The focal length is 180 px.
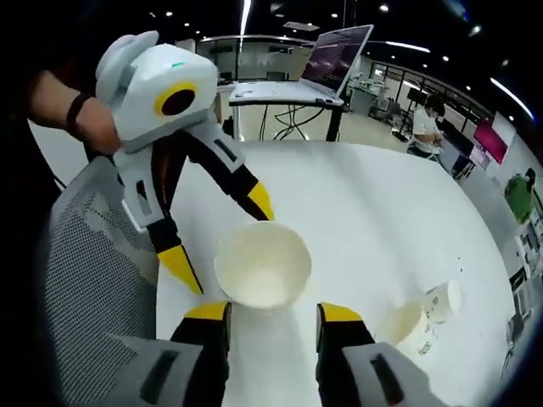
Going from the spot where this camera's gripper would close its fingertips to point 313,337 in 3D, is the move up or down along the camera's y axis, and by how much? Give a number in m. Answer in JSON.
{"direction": "down", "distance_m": 0.088}

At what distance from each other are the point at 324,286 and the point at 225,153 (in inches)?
7.84

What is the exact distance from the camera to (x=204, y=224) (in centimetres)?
27.3

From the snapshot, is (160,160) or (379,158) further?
(379,158)

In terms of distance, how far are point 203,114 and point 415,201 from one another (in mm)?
511

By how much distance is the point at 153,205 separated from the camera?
0.110 meters

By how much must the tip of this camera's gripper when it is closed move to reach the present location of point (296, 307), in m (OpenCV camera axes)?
(0.019, 0.055, 0.071)

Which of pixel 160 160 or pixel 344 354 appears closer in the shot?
pixel 344 354

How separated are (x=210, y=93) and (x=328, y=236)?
0.823ft

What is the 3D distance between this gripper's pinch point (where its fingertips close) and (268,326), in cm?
9.1

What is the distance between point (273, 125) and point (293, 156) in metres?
2.323

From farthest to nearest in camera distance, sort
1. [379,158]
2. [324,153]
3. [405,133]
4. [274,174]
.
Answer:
1. [405,133]
2. [379,158]
3. [324,153]
4. [274,174]

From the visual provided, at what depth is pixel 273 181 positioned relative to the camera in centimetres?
35.6

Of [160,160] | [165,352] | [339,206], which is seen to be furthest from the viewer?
[339,206]

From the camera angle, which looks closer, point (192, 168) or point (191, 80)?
point (191, 80)

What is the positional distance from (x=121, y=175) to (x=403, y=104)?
234.93 inches

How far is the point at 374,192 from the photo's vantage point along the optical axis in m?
0.368

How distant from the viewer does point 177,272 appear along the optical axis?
0.391 feet

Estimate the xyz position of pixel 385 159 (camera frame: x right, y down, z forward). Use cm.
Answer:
(39.2, -19.9, 50.4)

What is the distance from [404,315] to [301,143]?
488 mm

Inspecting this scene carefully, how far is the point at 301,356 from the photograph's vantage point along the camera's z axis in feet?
0.513

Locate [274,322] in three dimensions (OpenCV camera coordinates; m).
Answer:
(0.003, 0.124, 0.184)

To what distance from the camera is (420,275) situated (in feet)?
0.747

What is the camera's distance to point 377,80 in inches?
125.65

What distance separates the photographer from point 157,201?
0.367 feet

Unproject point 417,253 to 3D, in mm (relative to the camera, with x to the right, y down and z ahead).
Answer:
(286, 72, 258)

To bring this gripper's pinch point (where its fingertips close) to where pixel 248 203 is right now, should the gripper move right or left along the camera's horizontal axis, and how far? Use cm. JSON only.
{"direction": "left", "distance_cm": 3.4}
